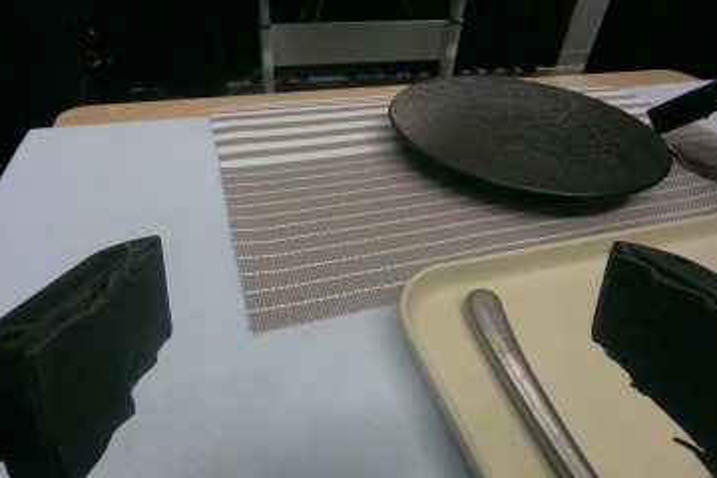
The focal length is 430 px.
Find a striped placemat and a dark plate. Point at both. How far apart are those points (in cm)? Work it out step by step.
Striped placemat: at (351, 214), depth ≈ 27.2 cm
Dark plate: at (540, 140), depth ≈ 34.9 cm
Difference across the image ≈ 16.8 cm
Depth difference = 34.9 - 27.2 = 7.7 cm
Distance = √(difference across the image² + depth difference²) = √(16.8² + 7.7²) = 18.5 cm
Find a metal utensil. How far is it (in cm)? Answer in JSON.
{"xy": [488, 319], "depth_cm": 19.9}
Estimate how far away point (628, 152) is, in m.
0.324
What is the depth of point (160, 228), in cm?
25.3
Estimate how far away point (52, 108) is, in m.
1.198
